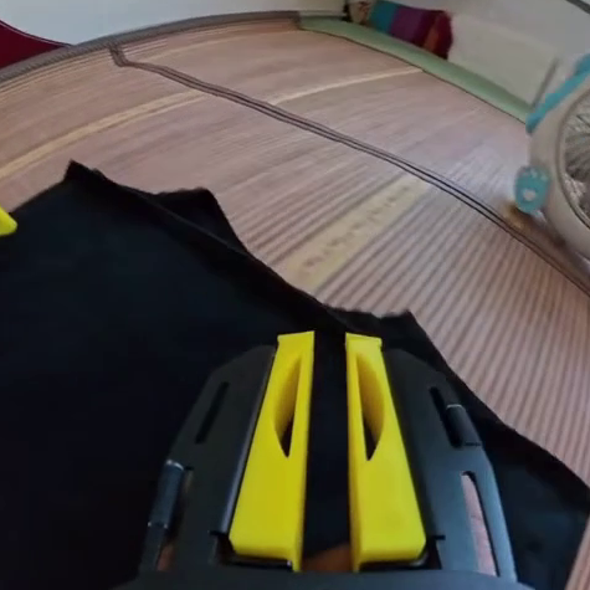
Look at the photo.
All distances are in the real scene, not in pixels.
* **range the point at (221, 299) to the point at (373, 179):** 42.1 cm
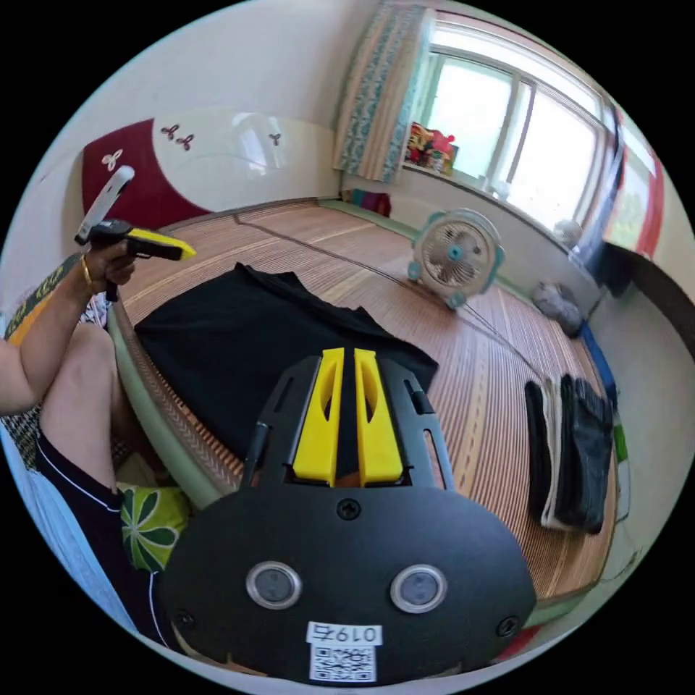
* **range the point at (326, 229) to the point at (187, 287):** 115.2 cm
